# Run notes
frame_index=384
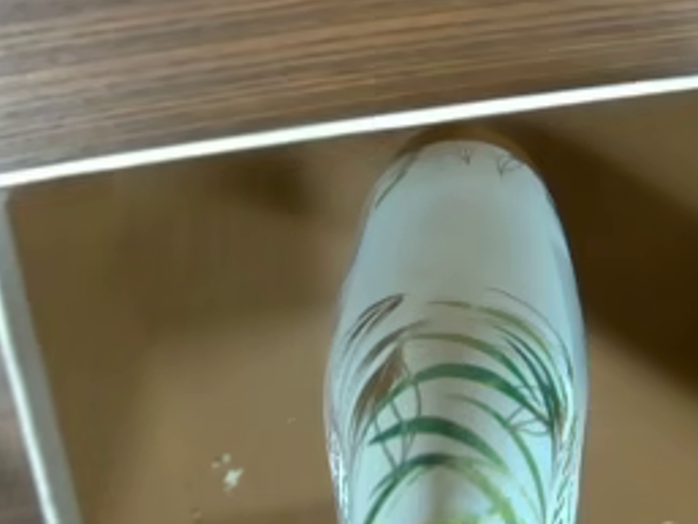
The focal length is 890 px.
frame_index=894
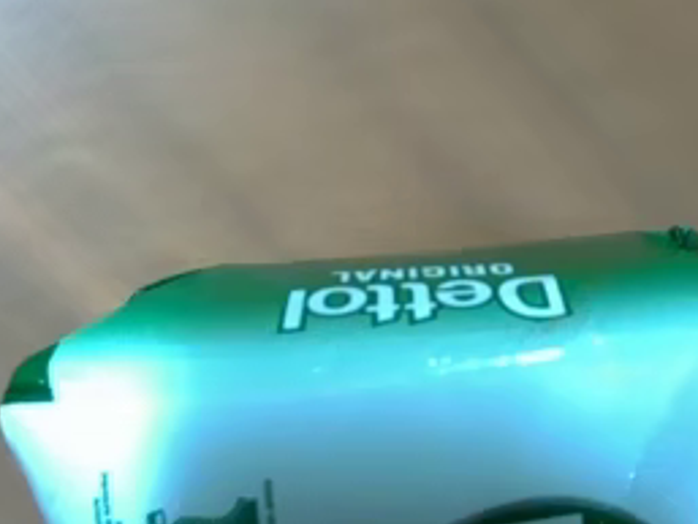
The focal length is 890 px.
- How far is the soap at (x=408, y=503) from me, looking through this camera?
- Roughly 59 mm.
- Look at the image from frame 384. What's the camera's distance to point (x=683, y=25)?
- That's 255 mm.
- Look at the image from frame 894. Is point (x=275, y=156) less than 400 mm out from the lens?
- Yes
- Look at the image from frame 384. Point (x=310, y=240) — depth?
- Around 265 mm.
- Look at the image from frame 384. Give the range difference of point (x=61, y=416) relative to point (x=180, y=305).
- Roughly -89 mm.
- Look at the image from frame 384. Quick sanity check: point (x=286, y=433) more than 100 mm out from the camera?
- Yes
